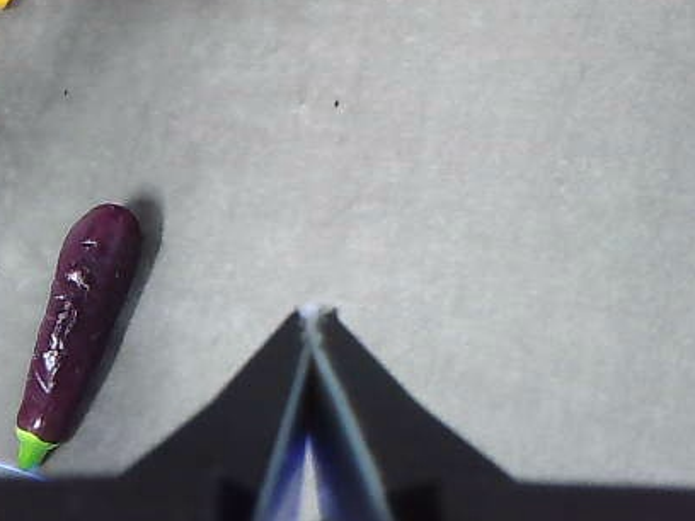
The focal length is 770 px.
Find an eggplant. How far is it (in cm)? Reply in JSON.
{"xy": [103, 246], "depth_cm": 47.1}
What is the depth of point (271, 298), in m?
0.455
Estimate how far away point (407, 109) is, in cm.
45.2
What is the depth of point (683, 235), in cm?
37.7
